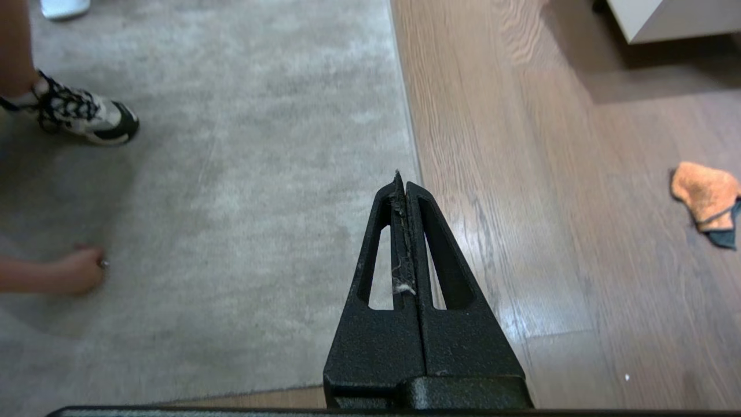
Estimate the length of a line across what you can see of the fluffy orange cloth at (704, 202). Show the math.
True size ≈ 13.0 cm
Edges: (701, 231), (708, 167)
Size in the image = √((708 − 701)² + (231 − 167)²) = 64 px
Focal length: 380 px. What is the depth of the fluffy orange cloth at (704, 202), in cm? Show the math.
Distance = focal length × true size ÷ size in the image = 380 × 13.0 ÷ 64 = 77.2 cm
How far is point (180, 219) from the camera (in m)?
0.782
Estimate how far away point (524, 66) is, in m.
0.909
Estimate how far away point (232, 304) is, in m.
0.712
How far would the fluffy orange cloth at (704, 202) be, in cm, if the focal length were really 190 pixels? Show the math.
Distance = focal length × true size ÷ size in the image = 190 × 13.0 ÷ 64 = 38.6 cm
